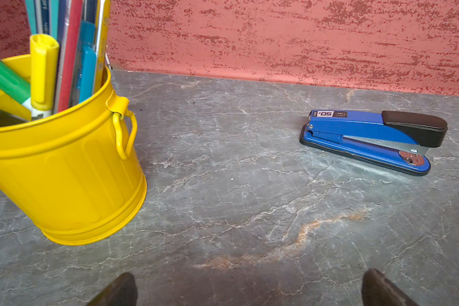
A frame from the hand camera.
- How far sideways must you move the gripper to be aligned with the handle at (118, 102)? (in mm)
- Estimate: 92 millimetres left.
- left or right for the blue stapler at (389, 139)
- Right, that's it.
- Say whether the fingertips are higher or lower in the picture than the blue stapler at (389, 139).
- The fingertips are lower in the picture.
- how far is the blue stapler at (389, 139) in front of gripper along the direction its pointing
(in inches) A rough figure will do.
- Looks like 7 inches.
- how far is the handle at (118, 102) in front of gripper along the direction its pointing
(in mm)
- 98 millimetres forward.
